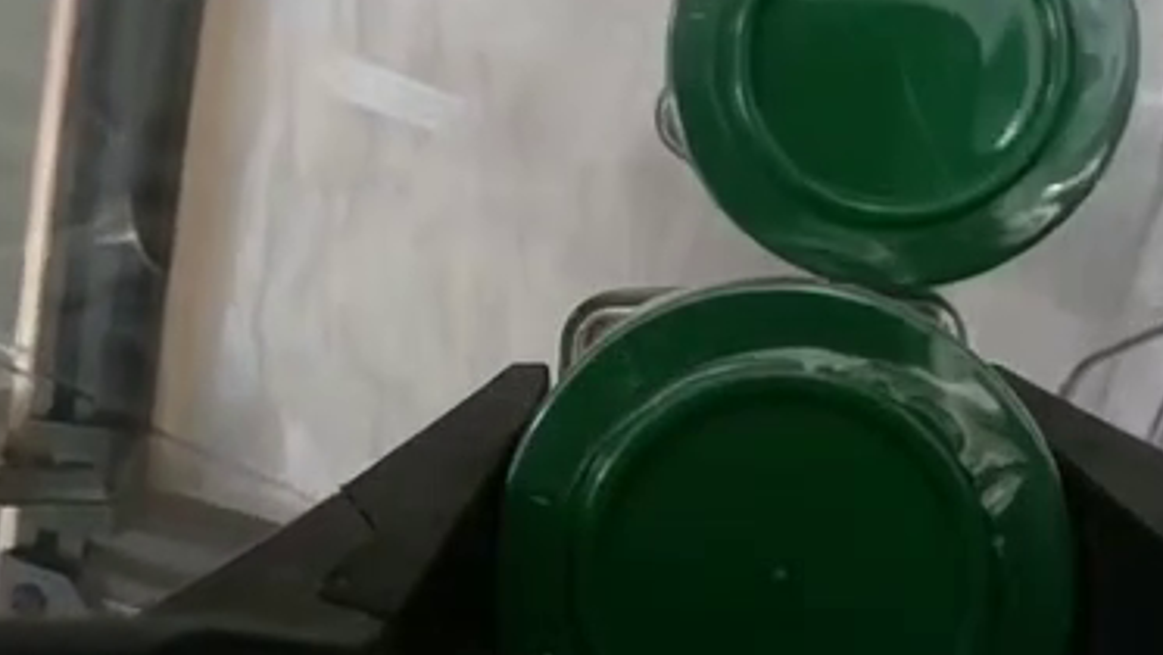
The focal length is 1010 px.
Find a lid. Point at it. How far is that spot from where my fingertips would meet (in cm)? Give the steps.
Where the fingertips would meet: pixel (757, 409), depth ≈ 11.0 cm
Lid: pixel (790, 534), depth ≈ 7.4 cm
Forward = object depth - fingertip depth = 7.4 - 11.0 = -3.6 cm
Right of the fingertips ≈ -0.1 cm
Down from the fingertips ≈ 0.3 cm
Straight-line distance = √(forward² + right² + down²) = √((-3.6)² + (-0.1)² + 0.3²) = 3.6 cm
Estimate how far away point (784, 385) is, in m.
0.074
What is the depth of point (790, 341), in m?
0.077
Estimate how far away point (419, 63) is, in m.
0.231
